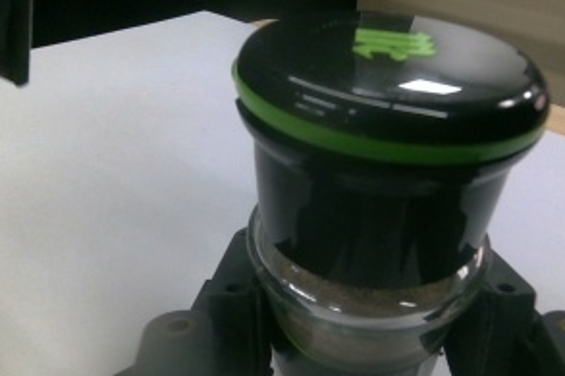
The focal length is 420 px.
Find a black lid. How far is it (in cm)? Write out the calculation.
Pixel: (386, 87)
Opposite edges: (235, 75), (547, 101)
Span in the image = √((547 − 235)² + (101 − 75)²) = 313 px
Actual span ≈ 3.2 cm
Depth = focal length × actual span ÷ span in the image = 420 × 3.2 ÷ 313 = 4.3 cm
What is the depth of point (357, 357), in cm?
5.9
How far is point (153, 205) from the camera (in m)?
0.20
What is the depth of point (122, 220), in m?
0.19
